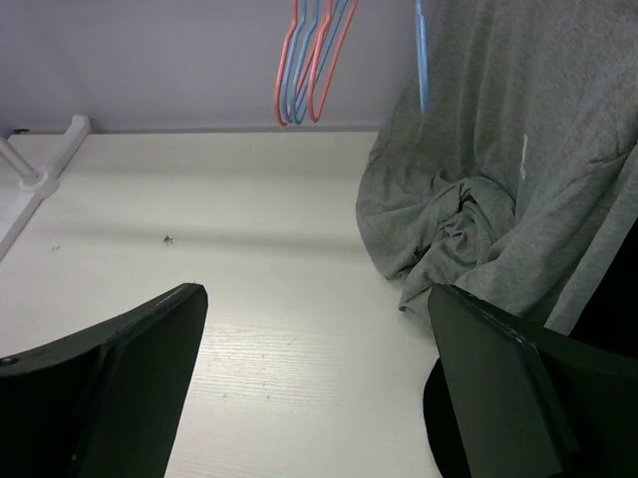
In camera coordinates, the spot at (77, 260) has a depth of 0.62 m.
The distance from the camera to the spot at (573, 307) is 0.29 m.
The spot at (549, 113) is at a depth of 0.32 m.
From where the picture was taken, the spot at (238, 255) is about 0.59 m away.
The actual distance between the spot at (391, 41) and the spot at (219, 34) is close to 0.28 m.
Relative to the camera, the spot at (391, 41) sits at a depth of 0.61 m.
